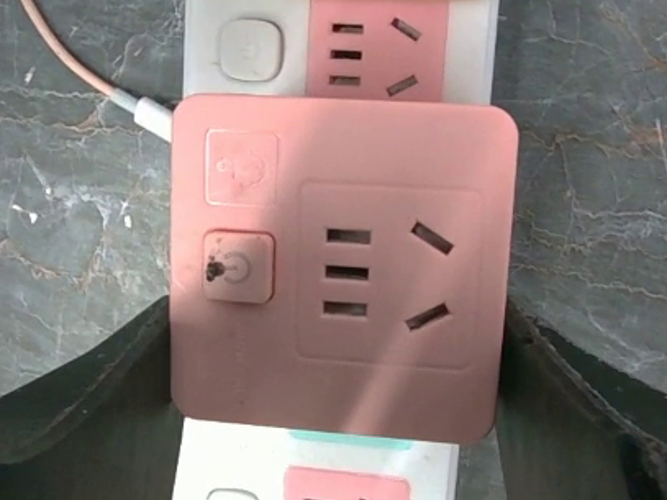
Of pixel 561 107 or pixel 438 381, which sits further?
pixel 561 107

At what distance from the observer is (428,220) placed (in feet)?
0.388

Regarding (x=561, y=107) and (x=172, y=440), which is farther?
(x=561, y=107)

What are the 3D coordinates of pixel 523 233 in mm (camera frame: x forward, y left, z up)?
(204, -55, 5)

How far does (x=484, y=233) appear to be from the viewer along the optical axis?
0.385ft

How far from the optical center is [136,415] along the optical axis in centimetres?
10.8

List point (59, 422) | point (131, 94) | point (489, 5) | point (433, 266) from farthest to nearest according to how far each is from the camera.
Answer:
1. point (131, 94)
2. point (489, 5)
3. point (433, 266)
4. point (59, 422)

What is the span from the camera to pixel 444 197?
0.117 metres

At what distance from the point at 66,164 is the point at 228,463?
0.338ft

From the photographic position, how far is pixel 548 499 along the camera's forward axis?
0.338 ft

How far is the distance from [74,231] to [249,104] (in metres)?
0.124

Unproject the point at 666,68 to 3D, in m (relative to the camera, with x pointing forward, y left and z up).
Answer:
(0.191, -0.092, 0.050)

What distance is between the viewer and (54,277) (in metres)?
0.226

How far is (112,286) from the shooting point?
8.80 inches

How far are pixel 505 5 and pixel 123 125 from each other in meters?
0.117

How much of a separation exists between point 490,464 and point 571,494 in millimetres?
129

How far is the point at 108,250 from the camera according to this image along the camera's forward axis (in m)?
0.222

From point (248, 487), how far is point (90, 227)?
0.093 metres

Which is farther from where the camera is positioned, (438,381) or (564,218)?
(564,218)

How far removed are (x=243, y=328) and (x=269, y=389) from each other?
1.2 cm

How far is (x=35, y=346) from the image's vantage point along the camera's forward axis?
0.230m

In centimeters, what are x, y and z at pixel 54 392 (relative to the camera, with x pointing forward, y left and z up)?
(9.5, 3.7, -1.9)

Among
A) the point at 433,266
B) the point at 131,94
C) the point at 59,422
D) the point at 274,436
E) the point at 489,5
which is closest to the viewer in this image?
the point at 59,422
